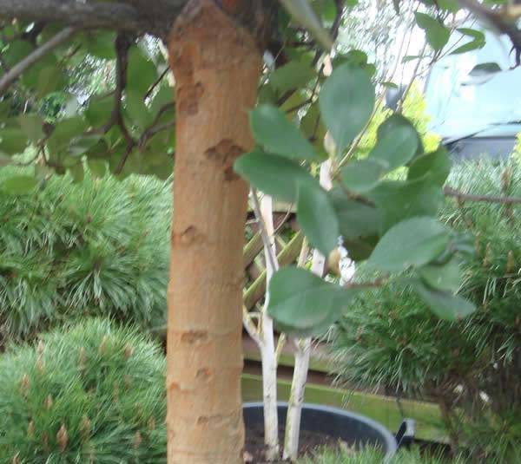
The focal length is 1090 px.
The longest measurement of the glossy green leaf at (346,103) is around 0.06 m.
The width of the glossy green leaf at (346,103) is 0.04 m.
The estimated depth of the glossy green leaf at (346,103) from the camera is 0.72 m.
